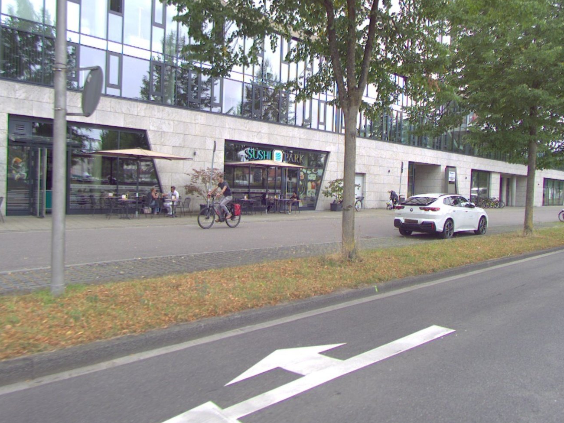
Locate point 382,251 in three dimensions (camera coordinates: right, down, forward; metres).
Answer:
(2.29, 0.88, 9.99)

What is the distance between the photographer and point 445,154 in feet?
123

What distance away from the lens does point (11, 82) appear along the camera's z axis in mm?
15352

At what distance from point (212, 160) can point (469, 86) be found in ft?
40.0

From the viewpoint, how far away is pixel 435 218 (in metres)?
14.9

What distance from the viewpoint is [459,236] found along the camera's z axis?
1455cm

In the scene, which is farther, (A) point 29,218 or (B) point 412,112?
(B) point 412,112

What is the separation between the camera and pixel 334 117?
27808 mm

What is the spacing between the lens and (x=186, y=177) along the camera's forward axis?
67.8 feet

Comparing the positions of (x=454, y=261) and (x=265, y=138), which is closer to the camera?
(x=454, y=261)

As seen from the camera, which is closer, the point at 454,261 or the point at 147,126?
the point at 454,261

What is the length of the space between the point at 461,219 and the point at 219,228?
8650 mm

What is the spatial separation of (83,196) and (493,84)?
51.8 feet

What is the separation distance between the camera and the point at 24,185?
16.9 metres

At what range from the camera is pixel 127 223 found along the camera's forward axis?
15.2 metres

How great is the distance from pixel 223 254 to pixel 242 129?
13886mm

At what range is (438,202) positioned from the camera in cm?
1515

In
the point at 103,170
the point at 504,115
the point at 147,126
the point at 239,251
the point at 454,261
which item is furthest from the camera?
the point at 103,170

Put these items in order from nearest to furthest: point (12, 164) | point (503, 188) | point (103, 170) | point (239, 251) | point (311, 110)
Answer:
1. point (239, 251)
2. point (12, 164)
3. point (103, 170)
4. point (311, 110)
5. point (503, 188)

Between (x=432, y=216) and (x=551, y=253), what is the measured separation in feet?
12.8

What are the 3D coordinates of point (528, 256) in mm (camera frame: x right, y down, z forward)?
(6064, 1068, 10968)

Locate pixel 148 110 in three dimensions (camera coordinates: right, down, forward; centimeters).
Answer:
(-608, -439, 1905)

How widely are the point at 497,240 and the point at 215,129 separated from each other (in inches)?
542
